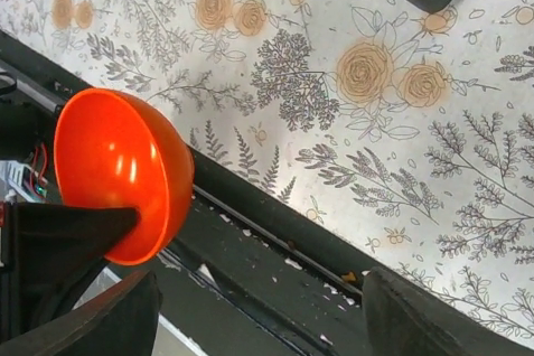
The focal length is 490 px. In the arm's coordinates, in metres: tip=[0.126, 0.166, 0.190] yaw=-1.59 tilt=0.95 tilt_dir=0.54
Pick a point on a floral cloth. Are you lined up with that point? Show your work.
Floral cloth: pixel (460, 131)
Spot straight below the gripper: (443, 213)
Error right in the image ≈ 0.008 m
Error up in the image ≈ 0.050 m
Image right, in the arm's axes = (cos(yaw), sin(yaw)) = (cos(-1.59), sin(-1.59)) = (-0.019, -1.000)
Image up, in the arm's axes = (-sin(yaw), cos(yaw)) = (1.000, -0.019)
Move = error right × image right + error up × image up = 0.008 × (-0.019, -1.000) + 0.050 × (1.000, -0.019) = (0.050, -0.009) m
New position = tip + move = (0.126, 0.166) + (0.050, -0.009) = (0.176, 0.157) m
Length of the move = √(0.050² + (-0.009)²) = 0.051 m
Lined up (within 0.02 m)? 0.051 ≥ 0.02, so no
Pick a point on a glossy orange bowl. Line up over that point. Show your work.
Glossy orange bowl: pixel (123, 167)
Spot straight below the gripper: (443, 213)
Error right in the image ≈ -0.195 m
Error up in the image ≈ 0.028 m
Image right, in the arm's axes = (cos(yaw), sin(yaw)) = (cos(-1.59), sin(-1.59)) = (-0.019, -1.000)
Image up, in the arm's axes = (-sin(yaw), cos(yaw)) = (1.000, -0.019)
Move = error right × image right + error up × image up = -0.195 × (-0.019, -1.000) + 0.028 × (1.000, -0.019) = (0.032, 0.194) m
New position = tip + move = (0.126, 0.166) + (0.032, 0.194) = (0.158, 0.360) m
Length of the move = √(0.032² + 0.194²) = 0.197 m
Lined up before the move (within 0.02 m)? 0.197 ≥ 0.02, so no
